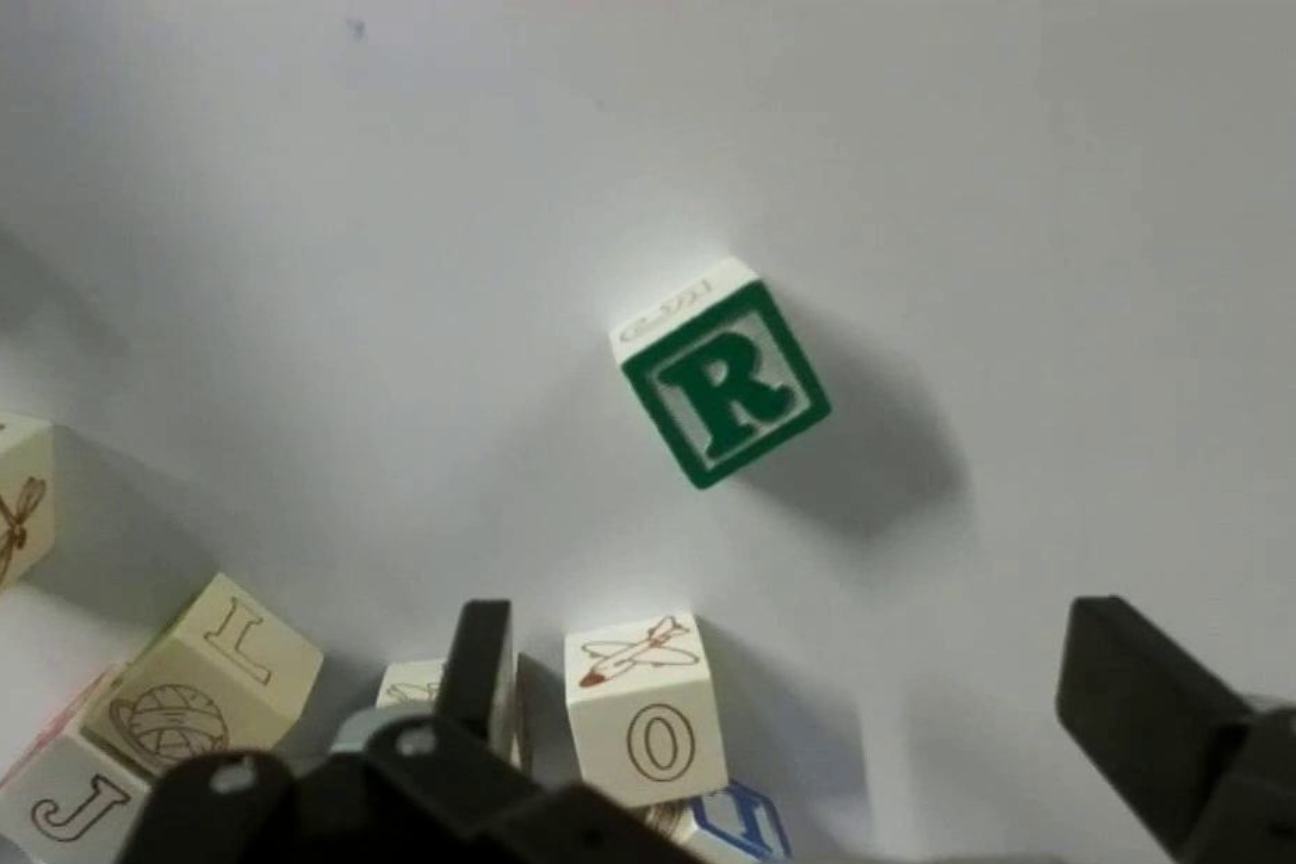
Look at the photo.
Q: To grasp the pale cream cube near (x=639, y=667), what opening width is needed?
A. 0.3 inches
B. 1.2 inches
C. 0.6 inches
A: B
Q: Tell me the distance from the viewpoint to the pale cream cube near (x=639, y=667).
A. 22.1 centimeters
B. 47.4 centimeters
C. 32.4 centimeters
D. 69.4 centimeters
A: A
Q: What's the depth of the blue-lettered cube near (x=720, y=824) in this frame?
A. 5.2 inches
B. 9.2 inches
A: B
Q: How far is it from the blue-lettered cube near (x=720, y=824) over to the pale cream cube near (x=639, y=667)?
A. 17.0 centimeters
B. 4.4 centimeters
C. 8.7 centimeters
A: B
